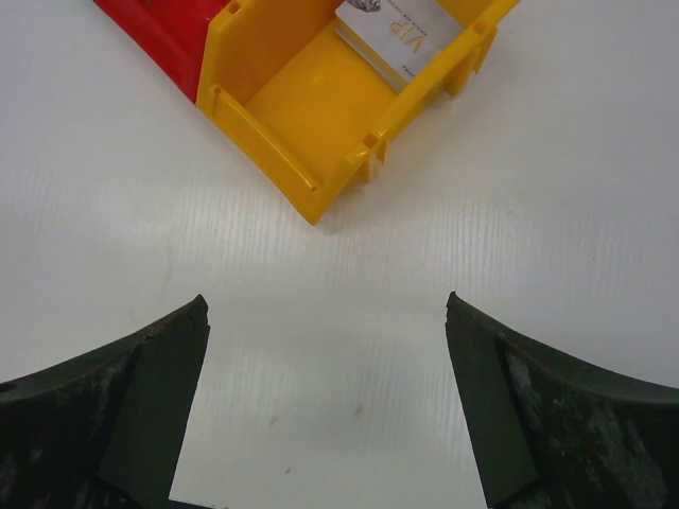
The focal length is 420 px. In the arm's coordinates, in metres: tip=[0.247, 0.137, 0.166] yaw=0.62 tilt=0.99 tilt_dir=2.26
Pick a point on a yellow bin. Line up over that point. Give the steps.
Yellow bin: pixel (277, 118)
Spot straight below the gripper: (354, 307)
Gap right in the image: about -0.056 m
Gap up in the image: about 0.141 m
Image right, in the arm's axes = (cos(yaw), sin(yaw)) = (cos(0.62), sin(0.62)) = (0.814, 0.581)
Image up, in the arm's axes = (-sin(yaw), cos(yaw)) = (-0.581, 0.814)
Move = gap right * image right + gap up * image up = -0.056 * (0.814, 0.581) + 0.141 * (-0.581, 0.814) = (-0.128, 0.082) m
Target = tip + move = (0.247, 0.137) + (-0.128, 0.082) = (0.119, 0.219) m
Length of the move = sqrt((-0.128)^2 + 0.082^2) = 0.152 m
Lined up before the move (within 0.02 m)? 0.152 >= 0.02, so no
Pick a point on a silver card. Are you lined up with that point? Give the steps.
Silver card: pixel (402, 35)
Spot straight below the gripper: (354, 307)
Gap right in the image: about 0.037 m
Gap up in the image: about 0.185 m
Image right, in the arm's axes = (cos(yaw), sin(yaw)) = (cos(0.62), sin(0.62)) = (0.814, 0.581)
Image up, in the arm's axes = (-sin(yaw), cos(yaw)) = (-0.581, 0.814)
Move = gap right * image right + gap up * image up = 0.037 * (0.814, 0.581) + 0.185 * (-0.581, 0.814) = (-0.077, 0.172) m
Target = tip + move = (0.247, 0.137) + (-0.077, 0.172) = (0.170, 0.309) m
Length of the move = sqrt((-0.077)^2 + 0.172^2) = 0.188 m
Lined up (within 0.02 m)? 0.188 >= 0.02, so no
